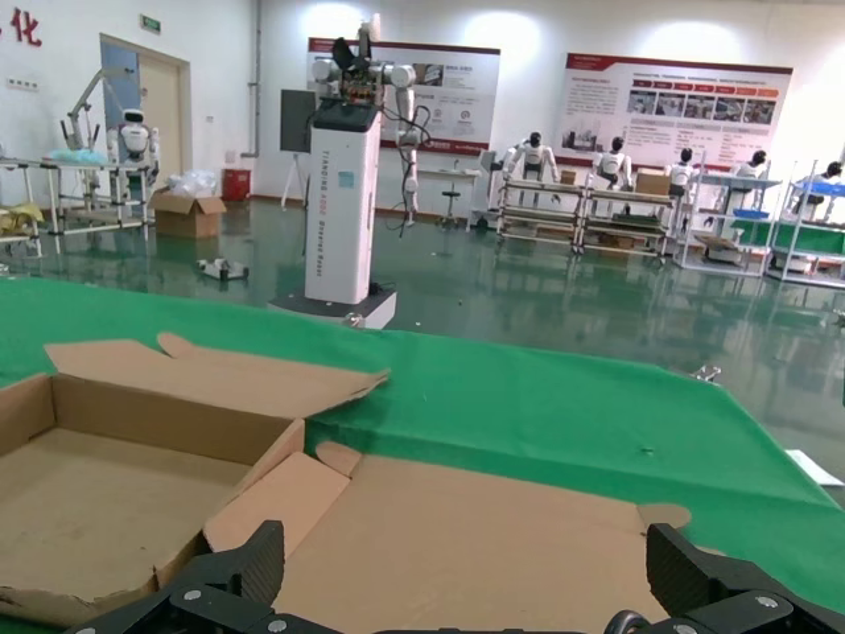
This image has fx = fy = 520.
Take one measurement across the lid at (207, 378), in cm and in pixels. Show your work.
Real span ≈ 28.5 cm
Endpoints: (49, 356), (352, 399)
Apparent span = √((352 - 49)² + (399 - 356)²) = 306 px
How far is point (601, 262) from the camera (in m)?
5.436
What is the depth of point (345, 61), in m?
2.462
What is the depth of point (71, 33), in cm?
482.3
